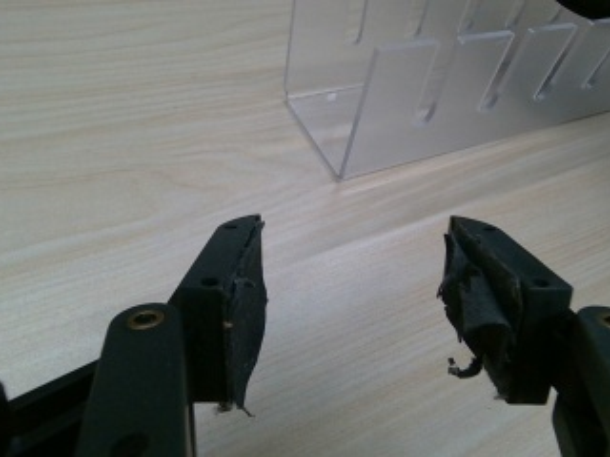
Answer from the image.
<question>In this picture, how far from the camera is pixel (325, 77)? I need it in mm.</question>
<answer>Looks like 225mm.</answer>
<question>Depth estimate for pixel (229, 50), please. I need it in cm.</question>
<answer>Pixel (229, 50) sits about 25.1cm away.</answer>
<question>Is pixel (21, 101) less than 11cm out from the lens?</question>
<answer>nope</answer>
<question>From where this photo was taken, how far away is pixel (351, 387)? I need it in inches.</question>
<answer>Looks like 5.6in.</answer>
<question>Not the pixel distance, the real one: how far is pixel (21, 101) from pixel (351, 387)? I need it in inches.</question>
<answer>Just about 7.9in.</answer>
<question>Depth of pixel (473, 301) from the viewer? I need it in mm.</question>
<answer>It's about 83mm away.</answer>
